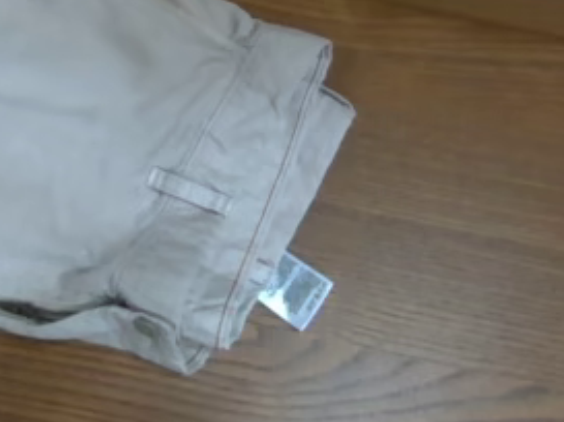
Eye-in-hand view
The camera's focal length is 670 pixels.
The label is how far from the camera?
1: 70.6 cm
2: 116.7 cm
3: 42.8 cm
3
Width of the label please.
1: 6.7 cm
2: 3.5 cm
2
